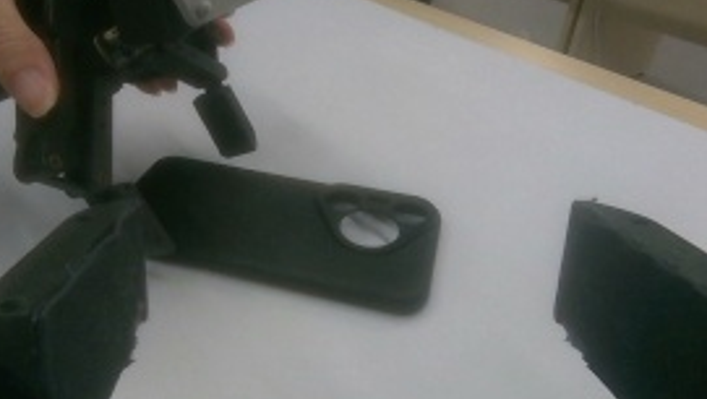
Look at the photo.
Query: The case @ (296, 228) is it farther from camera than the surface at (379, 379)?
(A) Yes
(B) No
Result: A
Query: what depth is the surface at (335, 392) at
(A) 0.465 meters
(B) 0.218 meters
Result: B
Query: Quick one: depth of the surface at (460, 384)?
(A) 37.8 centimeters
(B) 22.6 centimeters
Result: B
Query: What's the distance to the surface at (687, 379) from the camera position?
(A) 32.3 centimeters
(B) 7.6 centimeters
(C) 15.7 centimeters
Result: B
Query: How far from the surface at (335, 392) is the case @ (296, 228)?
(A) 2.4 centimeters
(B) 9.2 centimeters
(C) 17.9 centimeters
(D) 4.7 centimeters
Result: B
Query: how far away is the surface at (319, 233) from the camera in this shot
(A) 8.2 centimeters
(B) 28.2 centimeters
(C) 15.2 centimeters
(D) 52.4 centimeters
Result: B
